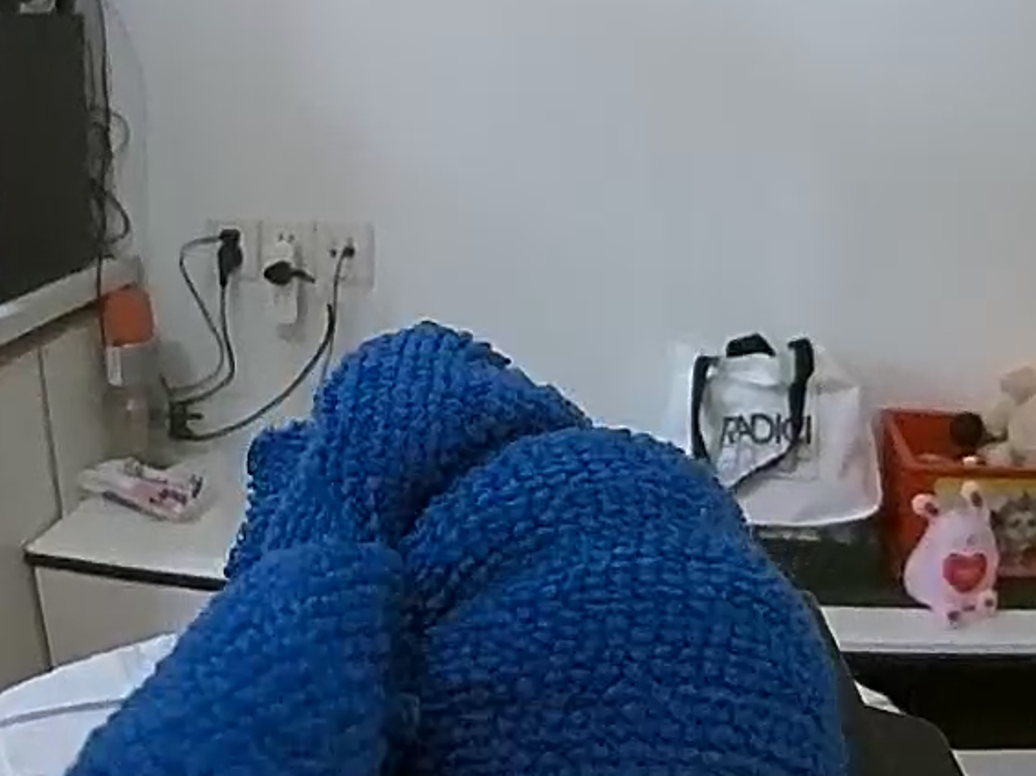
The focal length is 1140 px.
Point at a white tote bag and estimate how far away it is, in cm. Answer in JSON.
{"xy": [776, 417], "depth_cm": 149.6}
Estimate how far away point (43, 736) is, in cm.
53.8
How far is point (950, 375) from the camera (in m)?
1.57
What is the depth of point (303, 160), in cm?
161.1
